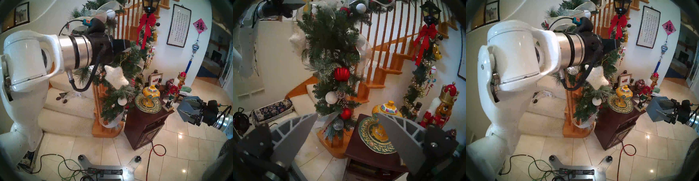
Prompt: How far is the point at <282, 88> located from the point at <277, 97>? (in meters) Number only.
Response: 0.194

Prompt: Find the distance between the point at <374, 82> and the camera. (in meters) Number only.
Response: 1.074

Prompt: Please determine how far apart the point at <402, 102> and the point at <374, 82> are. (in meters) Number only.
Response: 0.428

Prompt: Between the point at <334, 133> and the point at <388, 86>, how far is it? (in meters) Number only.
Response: 0.798

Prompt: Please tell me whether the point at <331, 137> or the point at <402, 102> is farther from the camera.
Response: point at <402, 102>

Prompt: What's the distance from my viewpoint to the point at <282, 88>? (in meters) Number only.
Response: 1.504

